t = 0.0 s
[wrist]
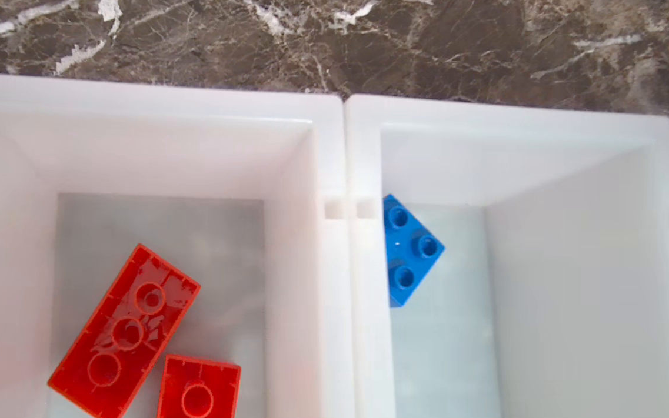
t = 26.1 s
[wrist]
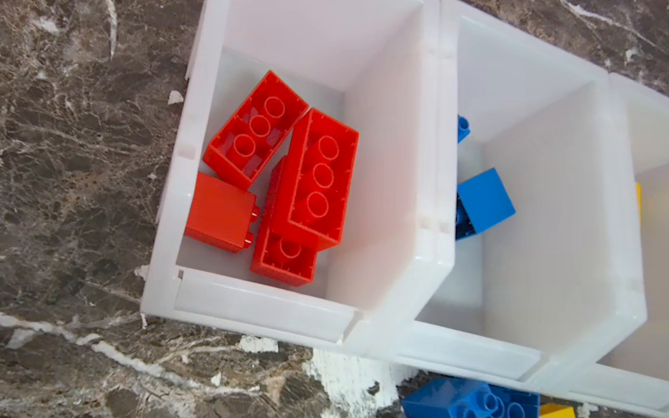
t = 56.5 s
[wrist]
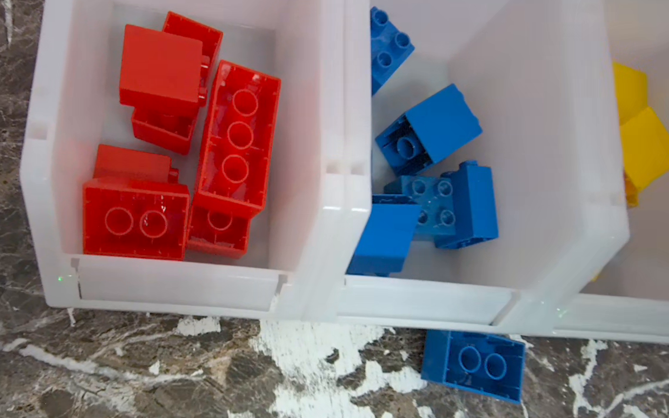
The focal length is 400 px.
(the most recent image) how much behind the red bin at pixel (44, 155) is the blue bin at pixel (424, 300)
Depth difference is 8.7 centimetres.
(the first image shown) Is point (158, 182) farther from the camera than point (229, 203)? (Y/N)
N.
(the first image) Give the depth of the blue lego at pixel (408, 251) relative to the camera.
About 17.4 centimetres.
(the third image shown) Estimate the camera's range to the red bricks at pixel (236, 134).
That's 19.2 centimetres.
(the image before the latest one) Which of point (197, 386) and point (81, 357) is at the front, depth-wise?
Should be point (81, 357).
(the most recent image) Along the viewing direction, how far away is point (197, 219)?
Roughly 19.5 centimetres from the viewpoint.
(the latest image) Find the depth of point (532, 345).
Estimated at 28.1 centimetres.
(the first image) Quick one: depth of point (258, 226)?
It's about 19.4 centimetres away.
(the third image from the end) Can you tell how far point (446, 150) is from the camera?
It's 16.0 centimetres away.
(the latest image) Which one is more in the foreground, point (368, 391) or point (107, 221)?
Point (107, 221), by the look of it.
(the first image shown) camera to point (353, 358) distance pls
Roughly 11.7 centimetres from the viewpoint.
